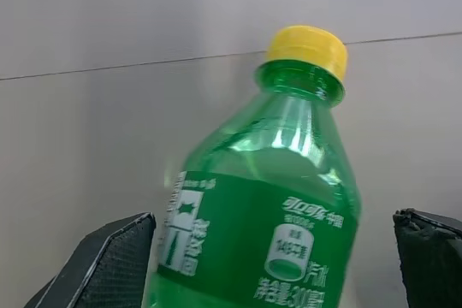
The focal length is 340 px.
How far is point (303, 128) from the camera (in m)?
0.10
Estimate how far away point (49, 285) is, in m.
0.06
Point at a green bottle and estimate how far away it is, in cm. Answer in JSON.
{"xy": [256, 257], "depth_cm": 8.7}
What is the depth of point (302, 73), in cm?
10.6
